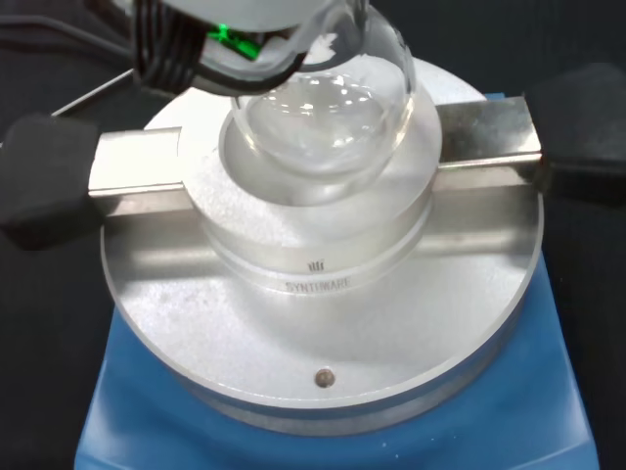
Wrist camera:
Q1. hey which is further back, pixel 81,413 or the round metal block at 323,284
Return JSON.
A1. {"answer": "pixel 81,413"}

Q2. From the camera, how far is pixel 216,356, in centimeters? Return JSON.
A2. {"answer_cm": 16.9}

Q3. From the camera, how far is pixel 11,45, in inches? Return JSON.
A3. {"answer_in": 15.5}

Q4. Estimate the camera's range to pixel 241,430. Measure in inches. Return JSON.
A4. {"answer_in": 7.6}

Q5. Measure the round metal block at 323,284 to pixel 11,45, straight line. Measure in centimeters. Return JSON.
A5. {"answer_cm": 33.1}

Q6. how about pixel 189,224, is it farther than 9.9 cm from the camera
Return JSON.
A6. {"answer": true}

